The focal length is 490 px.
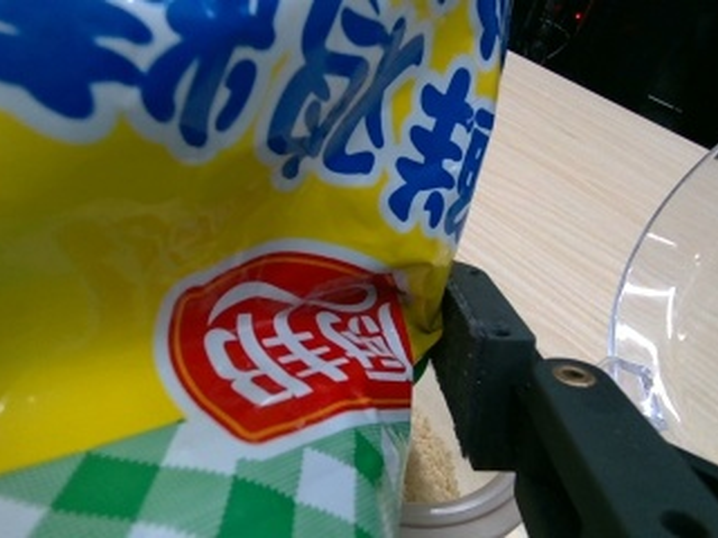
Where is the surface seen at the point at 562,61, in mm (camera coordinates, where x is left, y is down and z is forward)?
(-839, -860, 2028)

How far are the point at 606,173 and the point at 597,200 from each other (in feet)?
0.155

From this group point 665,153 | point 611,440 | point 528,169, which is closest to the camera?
point 611,440

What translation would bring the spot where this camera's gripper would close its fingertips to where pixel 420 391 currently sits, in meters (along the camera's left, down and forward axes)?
(-0.022, 0.050, 0.113)

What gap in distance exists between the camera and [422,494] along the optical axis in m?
0.194

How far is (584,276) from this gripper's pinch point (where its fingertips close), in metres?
0.234

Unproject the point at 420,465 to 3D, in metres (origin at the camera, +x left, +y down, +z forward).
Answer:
(-0.025, 0.081, 0.202)

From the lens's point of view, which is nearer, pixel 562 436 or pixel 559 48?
pixel 562 436

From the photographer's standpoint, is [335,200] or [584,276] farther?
[584,276]

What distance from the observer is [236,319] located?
0.068 metres

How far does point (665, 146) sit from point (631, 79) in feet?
5.001

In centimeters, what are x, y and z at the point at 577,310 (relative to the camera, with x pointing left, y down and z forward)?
(-12.5, 2.4, 28.3)

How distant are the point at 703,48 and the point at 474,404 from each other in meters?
2.197

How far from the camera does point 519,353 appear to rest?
8.0 cm

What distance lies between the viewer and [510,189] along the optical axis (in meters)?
0.359

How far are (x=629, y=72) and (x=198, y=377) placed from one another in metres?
2.055

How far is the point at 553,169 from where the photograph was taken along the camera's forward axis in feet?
1.282

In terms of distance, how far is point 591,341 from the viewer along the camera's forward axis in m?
0.267

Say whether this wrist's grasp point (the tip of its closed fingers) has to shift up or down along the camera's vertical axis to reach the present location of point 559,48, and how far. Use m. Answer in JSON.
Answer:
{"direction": "up", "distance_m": 0.901}

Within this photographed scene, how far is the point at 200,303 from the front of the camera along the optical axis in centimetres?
6.5

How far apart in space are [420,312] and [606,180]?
364mm

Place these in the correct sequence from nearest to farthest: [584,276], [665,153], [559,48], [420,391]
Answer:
[420,391], [584,276], [665,153], [559,48]

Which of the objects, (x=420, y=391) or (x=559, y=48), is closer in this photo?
(x=420, y=391)

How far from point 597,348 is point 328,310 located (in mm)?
232

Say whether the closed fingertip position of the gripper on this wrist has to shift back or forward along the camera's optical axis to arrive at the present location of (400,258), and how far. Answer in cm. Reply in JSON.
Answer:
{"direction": "back", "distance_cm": 2.9}

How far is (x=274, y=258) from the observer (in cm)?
7.2

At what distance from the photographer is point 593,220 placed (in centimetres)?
35.0
